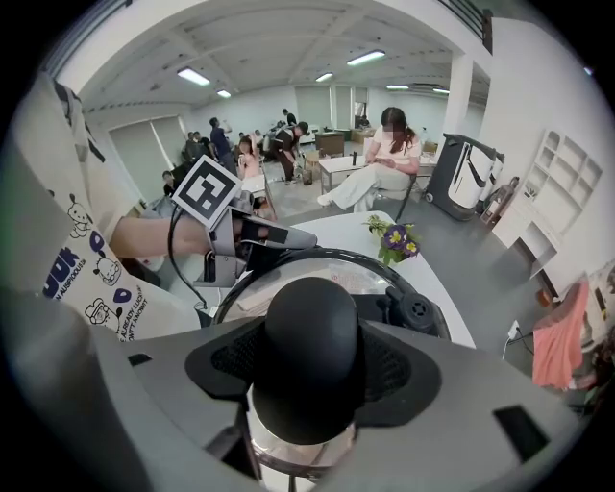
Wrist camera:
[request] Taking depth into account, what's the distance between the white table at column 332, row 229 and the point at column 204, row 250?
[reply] around 0.43 m
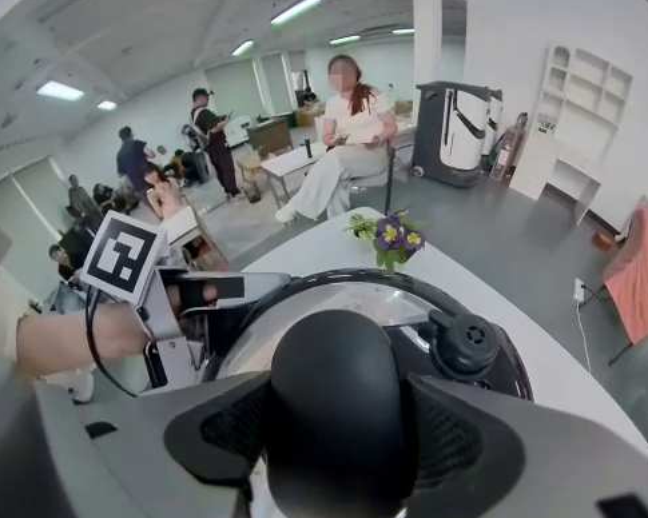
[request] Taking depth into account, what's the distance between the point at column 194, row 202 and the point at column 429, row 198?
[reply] around 3.65 m
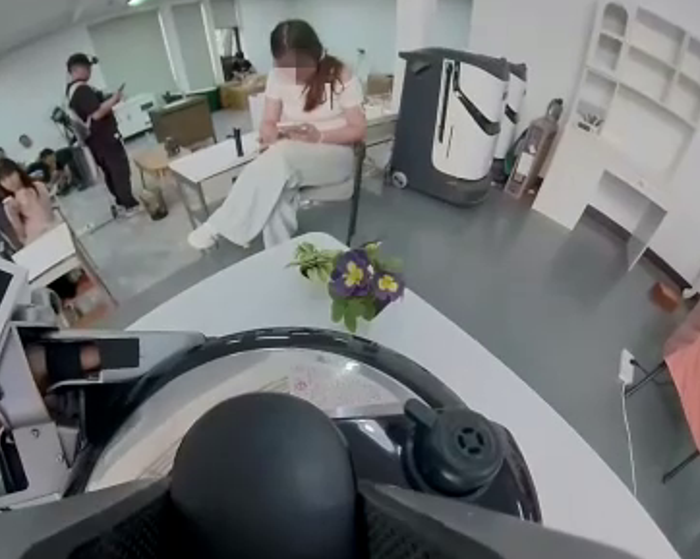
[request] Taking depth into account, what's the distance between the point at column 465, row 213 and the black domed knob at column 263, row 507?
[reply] around 2.50 m
